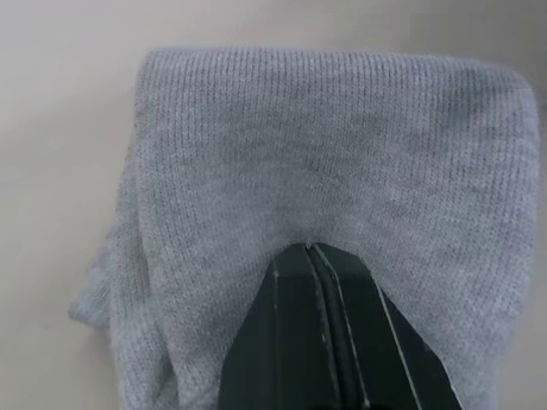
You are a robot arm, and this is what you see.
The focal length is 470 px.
Q: I want to know how far the socks seen at 331,188 is from the camera.
A. 99 mm
B. 158 mm
A: A
Q: The point at 369,77 — depth?
A. 37 mm
B. 93 mm
C. 59 mm
A: B
Q: How far does the point at 369,77 sit from the socks seen at 331,188?
A. 38 mm
B. 23 mm
A: B
Q: How far does the point at 136,149 lie from the point of view of this shot?
A. 246 mm
B. 89 mm
C. 148 mm
A: B
